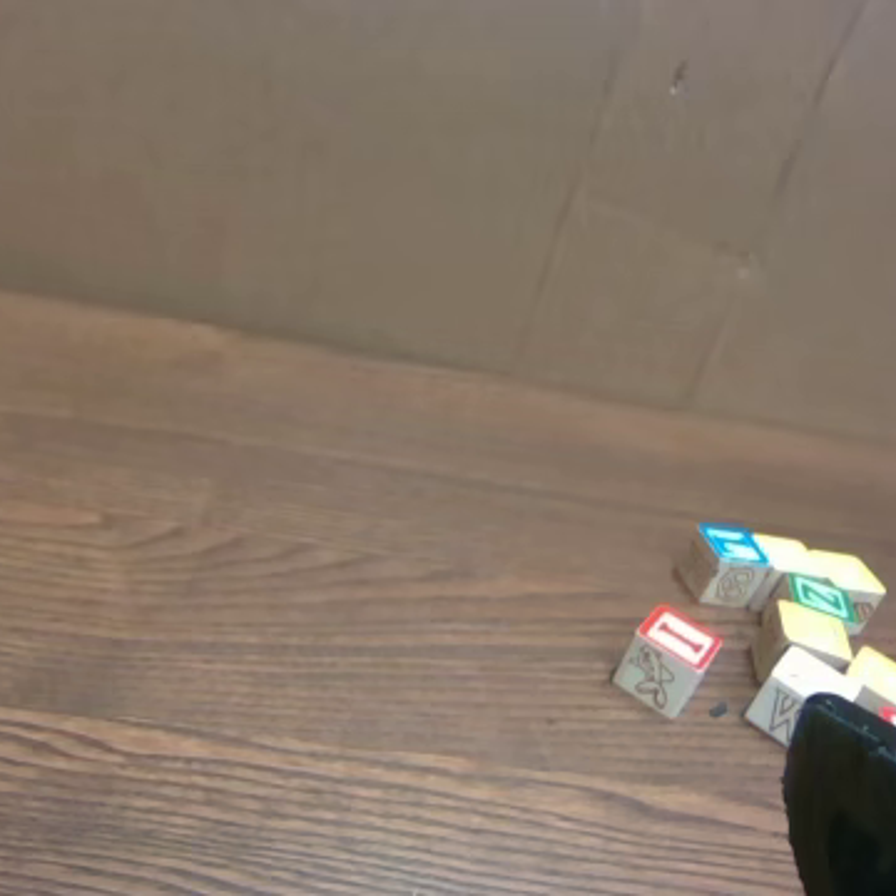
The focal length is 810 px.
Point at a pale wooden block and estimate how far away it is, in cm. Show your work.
Position in the image: (675, 645)
Edges: (641, 701), (690, 620)
Apparent size = sqrt((690 - 641)^2 + (701 - 620)^2) = 95 px
True size ≈ 4.1 cm
Distance = focal length * true size / apparent size = 810 * 4.1 / 95 = 35.0 cm
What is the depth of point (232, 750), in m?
0.288
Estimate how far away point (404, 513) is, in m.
0.443
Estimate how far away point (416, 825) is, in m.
0.277
